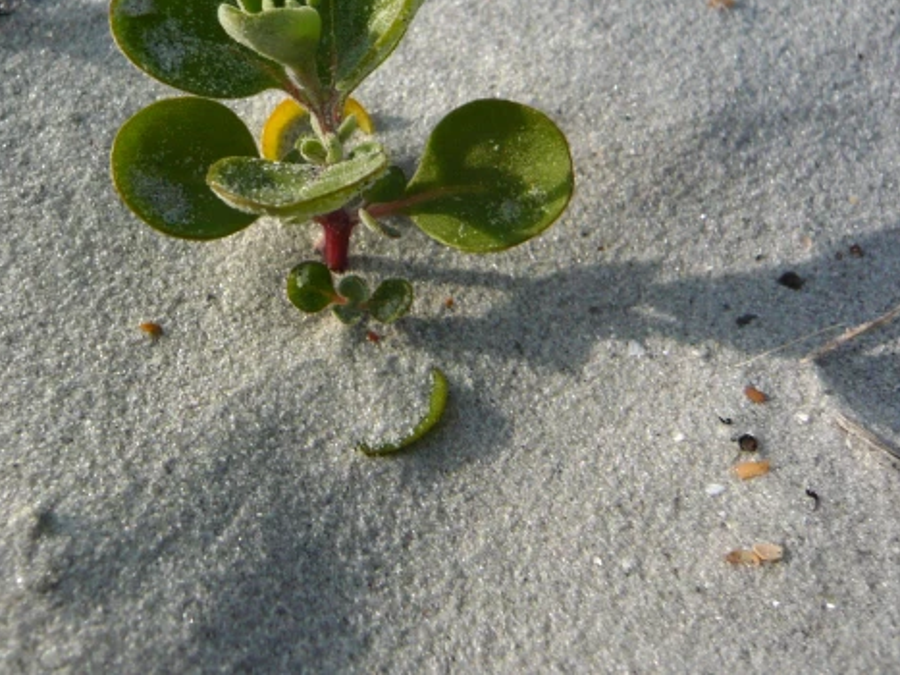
What's the camera's distance to the dried stick at pixel (850, 332)? Answer: About 281 millimeters
Q: distance between the leaf with dew at pixel (187, 35) and the green leaf at pixel (293, 184)? Answer: About 35 millimeters
